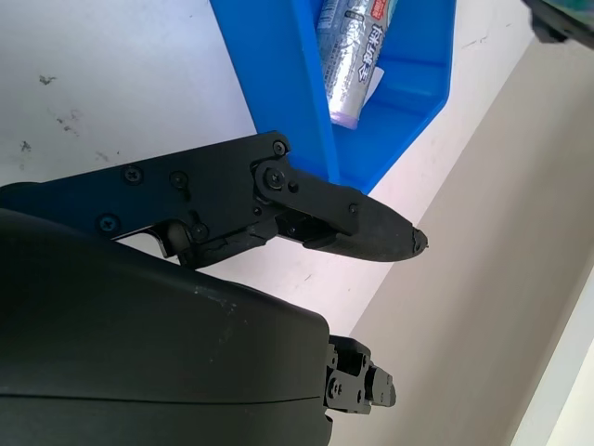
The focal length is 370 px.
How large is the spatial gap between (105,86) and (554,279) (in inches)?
21.86

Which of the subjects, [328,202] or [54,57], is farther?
[54,57]

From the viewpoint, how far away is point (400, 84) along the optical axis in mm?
322

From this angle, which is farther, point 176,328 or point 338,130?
point 338,130

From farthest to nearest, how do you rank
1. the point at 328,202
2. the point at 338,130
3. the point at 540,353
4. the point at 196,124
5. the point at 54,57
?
the point at 540,353 → the point at 338,130 → the point at 196,124 → the point at 54,57 → the point at 328,202

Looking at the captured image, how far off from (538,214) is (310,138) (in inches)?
18.05

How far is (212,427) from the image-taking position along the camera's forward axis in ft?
0.22

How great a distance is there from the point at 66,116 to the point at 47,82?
0.052 ft

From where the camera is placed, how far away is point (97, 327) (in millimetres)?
53

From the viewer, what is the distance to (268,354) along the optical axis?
0.07 m

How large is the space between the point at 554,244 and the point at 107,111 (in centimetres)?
56.0

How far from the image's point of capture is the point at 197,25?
0.639 ft

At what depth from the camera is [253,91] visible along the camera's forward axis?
8.93 inches

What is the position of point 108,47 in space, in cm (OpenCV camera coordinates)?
(-9.1, -8.2, 16.8)

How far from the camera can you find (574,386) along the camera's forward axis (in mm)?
403

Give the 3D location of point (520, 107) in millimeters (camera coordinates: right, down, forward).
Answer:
(342, -185, 574)

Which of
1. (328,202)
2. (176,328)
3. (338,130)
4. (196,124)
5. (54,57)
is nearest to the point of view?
(176,328)

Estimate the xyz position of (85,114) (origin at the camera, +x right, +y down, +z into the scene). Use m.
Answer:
(-0.104, -0.052, 0.172)

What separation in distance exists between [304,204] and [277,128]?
0.513 ft

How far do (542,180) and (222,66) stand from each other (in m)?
0.52

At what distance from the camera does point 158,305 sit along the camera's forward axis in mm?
59

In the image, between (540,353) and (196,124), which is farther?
(540,353)

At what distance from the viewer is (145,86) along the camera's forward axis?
0.616 ft
